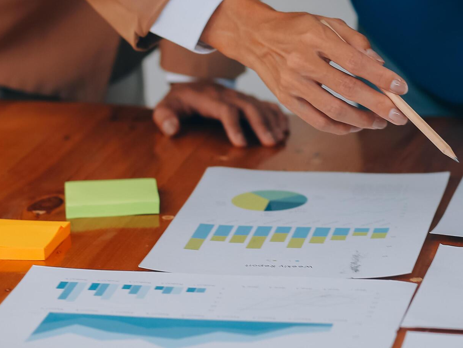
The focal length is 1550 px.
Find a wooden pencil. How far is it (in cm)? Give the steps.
Pixel: (413, 116)
Edges: (322, 21), (457, 161)
Span in the image = sqrt((457 - 322)**2 + (161 - 21)**2) = 194 px
True span ~ 15.3 cm
Depth = focal length * true span / span in the image = 1550 * 15.3 / 194 = 122.2 cm
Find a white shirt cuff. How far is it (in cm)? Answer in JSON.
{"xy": [194, 8], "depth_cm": 131.8}
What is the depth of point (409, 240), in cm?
121.4
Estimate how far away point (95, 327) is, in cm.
109.3
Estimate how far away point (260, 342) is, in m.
1.070
